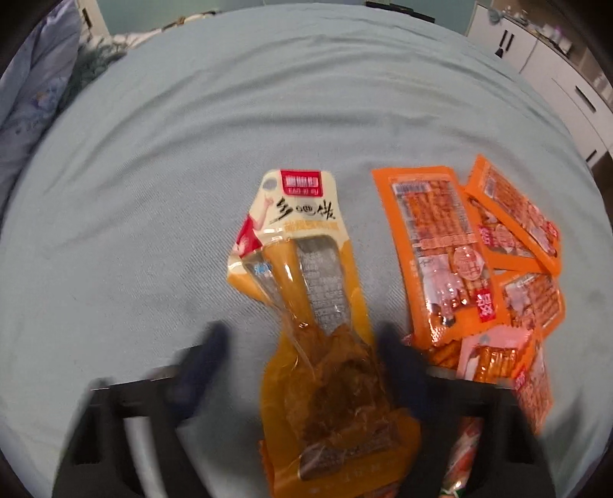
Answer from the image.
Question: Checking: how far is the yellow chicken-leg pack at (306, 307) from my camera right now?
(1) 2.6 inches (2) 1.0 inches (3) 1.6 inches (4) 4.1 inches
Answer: 4

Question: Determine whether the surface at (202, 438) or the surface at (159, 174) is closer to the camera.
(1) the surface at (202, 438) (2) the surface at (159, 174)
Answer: 1

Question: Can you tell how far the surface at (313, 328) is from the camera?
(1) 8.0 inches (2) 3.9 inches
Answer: 2

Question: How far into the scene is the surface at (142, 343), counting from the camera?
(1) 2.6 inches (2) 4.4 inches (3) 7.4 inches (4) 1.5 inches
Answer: 2

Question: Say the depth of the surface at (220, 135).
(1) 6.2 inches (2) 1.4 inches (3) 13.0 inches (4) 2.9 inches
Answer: 1

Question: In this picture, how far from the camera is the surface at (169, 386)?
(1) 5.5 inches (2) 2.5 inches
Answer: 2

